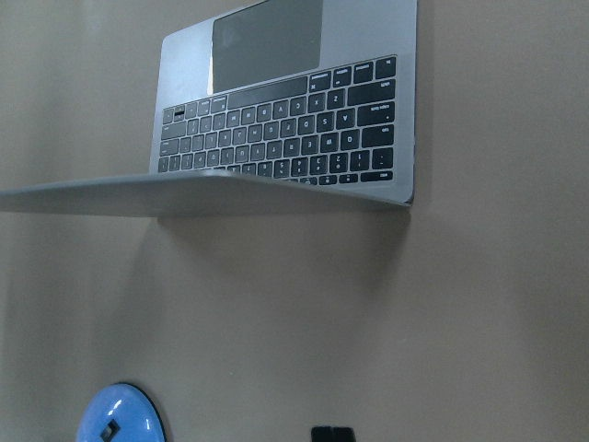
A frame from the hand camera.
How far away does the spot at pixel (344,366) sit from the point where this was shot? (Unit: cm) 33 centimetres
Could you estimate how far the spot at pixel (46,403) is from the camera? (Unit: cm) 55 centimetres
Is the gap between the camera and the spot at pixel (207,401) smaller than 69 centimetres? Yes
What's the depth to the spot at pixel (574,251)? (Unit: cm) 26 centimetres
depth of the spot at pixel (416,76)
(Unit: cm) 33 centimetres
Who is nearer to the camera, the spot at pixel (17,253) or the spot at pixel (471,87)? The spot at pixel (471,87)
